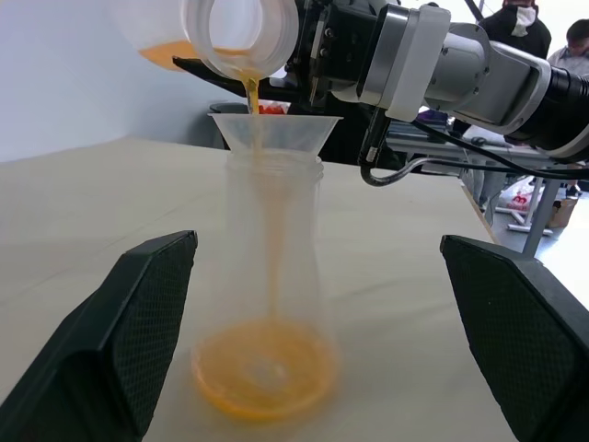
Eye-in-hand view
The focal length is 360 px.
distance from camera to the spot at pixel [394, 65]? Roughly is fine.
0.19 meters
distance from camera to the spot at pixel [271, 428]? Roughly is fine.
0.19 meters
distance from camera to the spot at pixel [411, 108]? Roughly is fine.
0.20 meters
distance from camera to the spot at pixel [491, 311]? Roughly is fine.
0.08 meters
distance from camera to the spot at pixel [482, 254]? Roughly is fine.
0.08 meters
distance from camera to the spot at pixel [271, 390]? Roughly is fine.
0.21 meters
